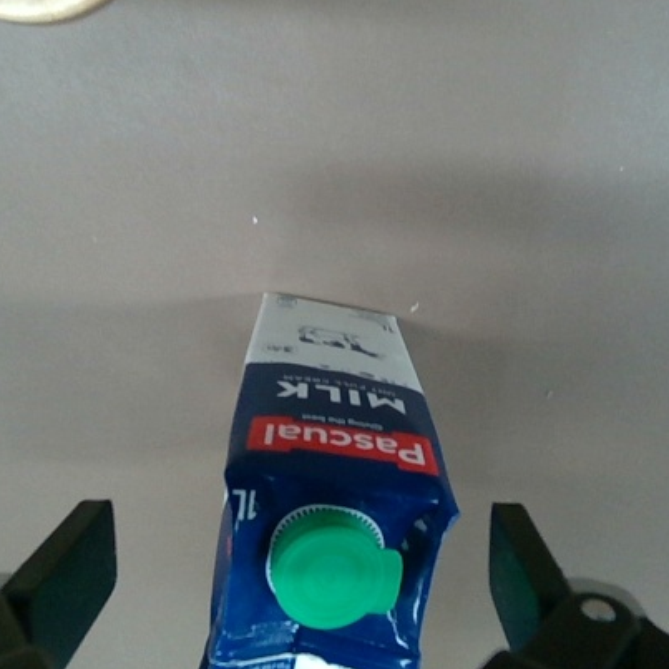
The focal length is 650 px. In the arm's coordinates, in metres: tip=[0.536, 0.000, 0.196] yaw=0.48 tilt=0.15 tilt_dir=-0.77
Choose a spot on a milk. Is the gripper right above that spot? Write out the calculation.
Milk: pixel (329, 508)
Going straight down, the gripper lands at: (302, 530)
Offset right in the image ≈ 0.008 m
Offset up in the image ≈ 0.002 m
Image right, in the arm's axes = (cos(yaw), sin(yaw)) = (cos(0.48), sin(0.48)) = (0.887, 0.462)
Image up, in the arm's axes = (-sin(yaw), cos(yaw)) = (-0.462, 0.887)
Move = offset right × image right + offset up × image up = 0.008 × (0.887, 0.462) + 0.002 × (-0.462, 0.887) = (0.006, 0.005) m
Target = tip + move = (0.536, 0.000) + (0.006, 0.005) = (0.542, 0.005) m
Length of the move = √(0.006² + 0.005²) = 0.008 m
Lined up (within 0.02 m)? 0.008 < 0.02, so yes
